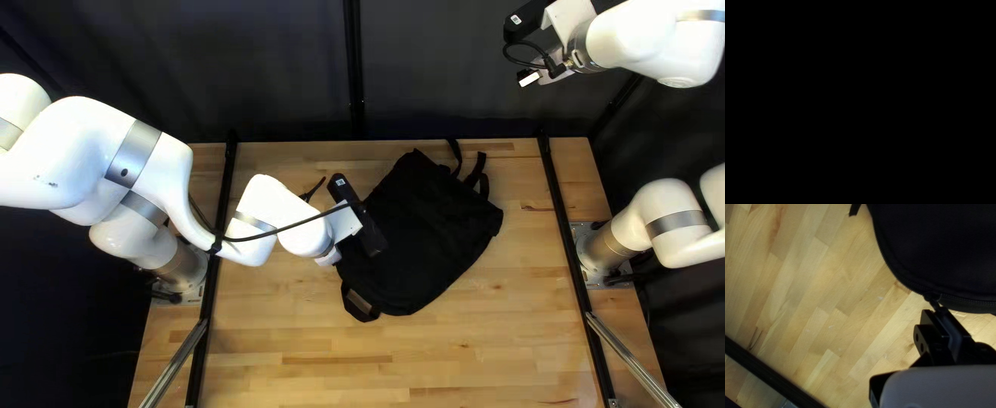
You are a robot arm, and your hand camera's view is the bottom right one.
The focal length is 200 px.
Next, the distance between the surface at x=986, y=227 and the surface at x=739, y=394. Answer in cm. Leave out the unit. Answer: 54.6
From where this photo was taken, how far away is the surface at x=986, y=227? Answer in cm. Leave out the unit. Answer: 16.1
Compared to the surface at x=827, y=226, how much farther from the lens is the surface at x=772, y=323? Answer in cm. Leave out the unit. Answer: 7.2
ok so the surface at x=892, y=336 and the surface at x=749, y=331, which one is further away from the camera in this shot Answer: surface at x=749, y=331
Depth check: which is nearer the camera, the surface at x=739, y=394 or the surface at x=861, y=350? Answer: surface at x=861, y=350
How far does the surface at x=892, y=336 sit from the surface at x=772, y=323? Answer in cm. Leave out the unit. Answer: 22.4
